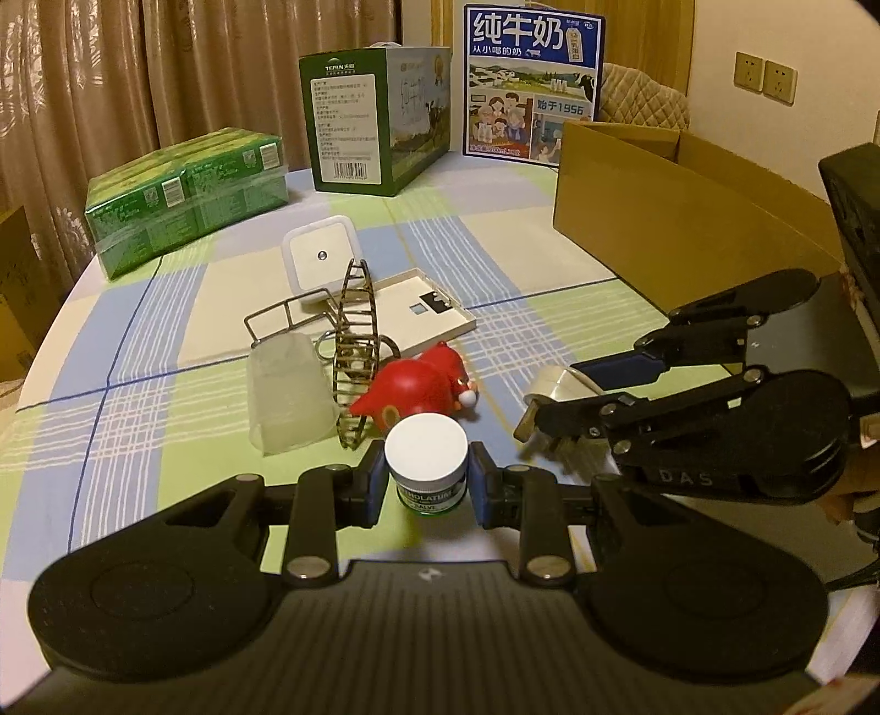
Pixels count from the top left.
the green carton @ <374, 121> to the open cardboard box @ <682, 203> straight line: 364 millimeters.
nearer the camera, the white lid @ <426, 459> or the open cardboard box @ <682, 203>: The white lid.
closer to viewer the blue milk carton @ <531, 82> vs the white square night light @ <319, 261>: The white square night light.
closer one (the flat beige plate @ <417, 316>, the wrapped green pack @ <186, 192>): The flat beige plate.
